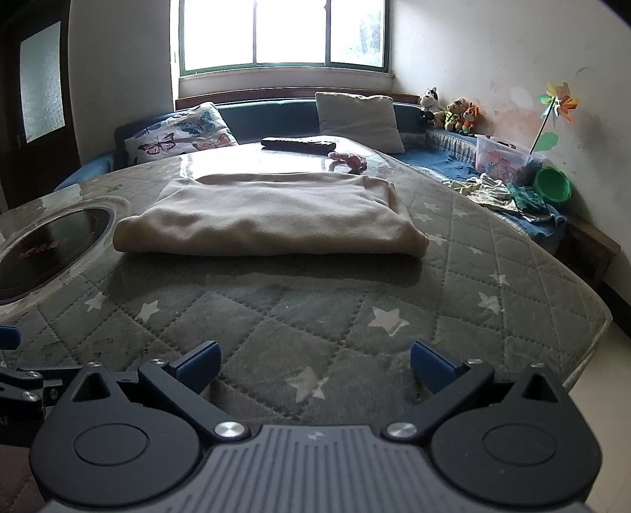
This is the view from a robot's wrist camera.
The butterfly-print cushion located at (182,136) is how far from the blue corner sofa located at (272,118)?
Roughly 0.64m.

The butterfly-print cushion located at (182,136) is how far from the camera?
Roughly 1.39m.

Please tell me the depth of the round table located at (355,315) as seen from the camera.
Roughly 0.19m.

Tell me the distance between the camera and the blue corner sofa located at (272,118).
Roughly 1.74m.

